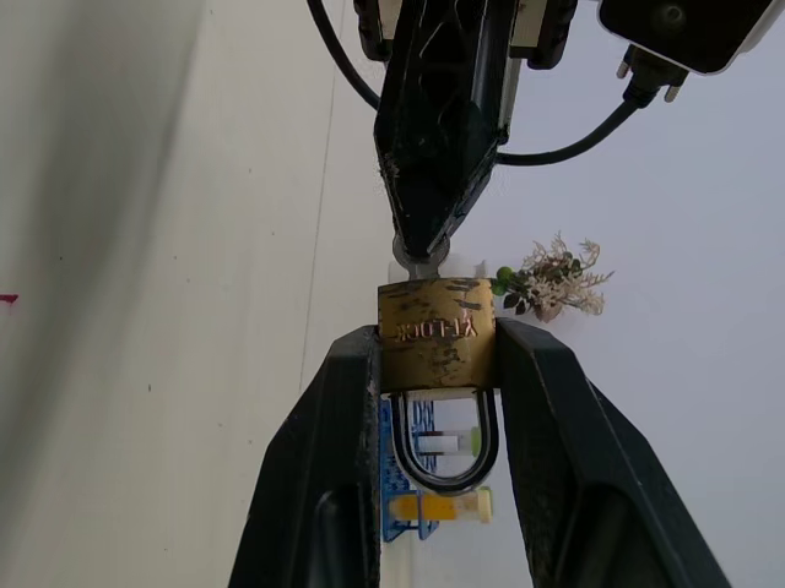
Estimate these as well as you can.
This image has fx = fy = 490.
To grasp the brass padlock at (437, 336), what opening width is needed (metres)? 0.023 meters
